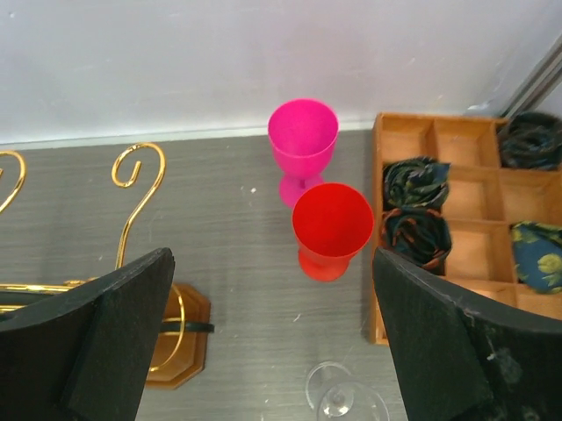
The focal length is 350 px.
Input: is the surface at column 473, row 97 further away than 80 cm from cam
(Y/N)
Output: N
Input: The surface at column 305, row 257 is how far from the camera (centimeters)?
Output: 50.2 cm
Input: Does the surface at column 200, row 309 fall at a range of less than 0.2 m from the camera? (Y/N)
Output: N
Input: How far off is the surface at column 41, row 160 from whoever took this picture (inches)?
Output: 24.2 in
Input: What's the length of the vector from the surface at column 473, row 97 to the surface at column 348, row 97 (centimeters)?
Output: 20.7 cm
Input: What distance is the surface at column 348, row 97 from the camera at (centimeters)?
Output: 55.6 cm
